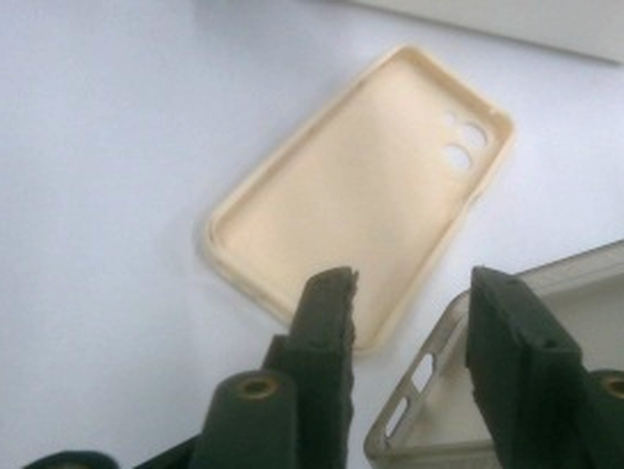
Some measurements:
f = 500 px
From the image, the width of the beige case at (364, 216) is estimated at 8.1cm.
